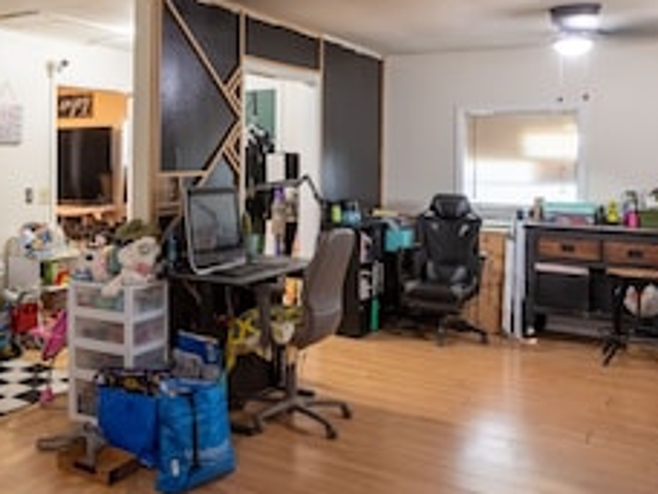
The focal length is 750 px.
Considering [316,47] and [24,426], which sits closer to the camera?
[24,426]

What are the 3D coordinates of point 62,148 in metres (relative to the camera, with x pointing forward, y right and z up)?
(6.59, -2.46, 0.90)

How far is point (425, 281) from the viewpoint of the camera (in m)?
6.57

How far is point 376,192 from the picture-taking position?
769 cm

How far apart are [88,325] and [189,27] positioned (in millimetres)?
1837

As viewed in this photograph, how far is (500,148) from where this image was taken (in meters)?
7.51

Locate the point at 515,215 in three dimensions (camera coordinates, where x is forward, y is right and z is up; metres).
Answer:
(7.41, 1.50, 0.31)

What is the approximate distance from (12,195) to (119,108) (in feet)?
6.35

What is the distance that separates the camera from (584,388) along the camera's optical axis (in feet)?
18.2

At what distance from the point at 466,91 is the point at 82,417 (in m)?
4.97

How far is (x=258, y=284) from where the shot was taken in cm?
403

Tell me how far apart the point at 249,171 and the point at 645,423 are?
2.67 m

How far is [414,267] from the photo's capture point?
6883 millimetres

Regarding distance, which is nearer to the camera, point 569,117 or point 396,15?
point 396,15

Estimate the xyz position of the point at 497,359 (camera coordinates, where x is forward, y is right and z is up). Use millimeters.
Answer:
(6125, 1097, -789)

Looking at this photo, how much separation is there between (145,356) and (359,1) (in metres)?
2.67

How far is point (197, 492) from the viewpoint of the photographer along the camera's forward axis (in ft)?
11.0

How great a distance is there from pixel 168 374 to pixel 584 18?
3667 mm

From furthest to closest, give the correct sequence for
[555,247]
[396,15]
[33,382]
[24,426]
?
[555,247] → [396,15] → [33,382] → [24,426]

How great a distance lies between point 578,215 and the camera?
22.9 feet

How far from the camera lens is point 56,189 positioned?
590 centimetres

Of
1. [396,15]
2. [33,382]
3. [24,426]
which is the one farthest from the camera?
[396,15]
